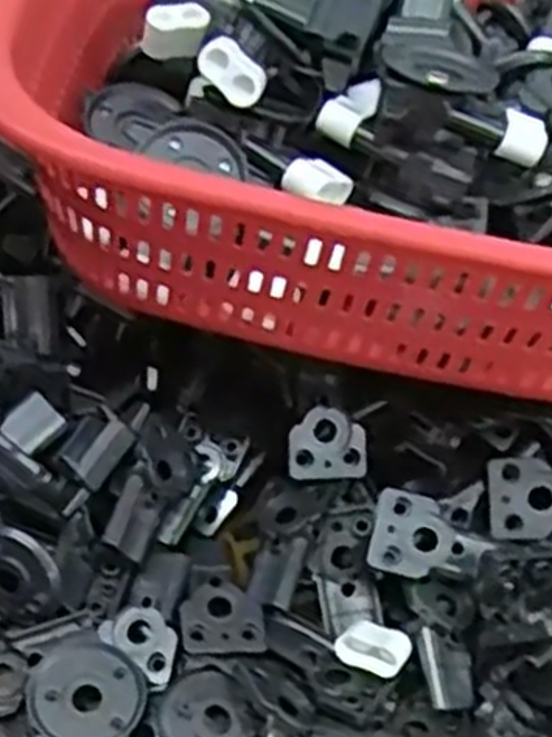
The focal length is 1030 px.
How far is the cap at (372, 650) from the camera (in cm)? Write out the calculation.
Endpoints: (339, 635), (408, 661)
Real span ≈ 2.9 cm
Span in the image = sqrt((408 - 339)^2 + (661 - 635)^2) = 74 px
Depth = focal length * real span / span in the image = 1030 * 2.9 / 74 = 40.4 cm
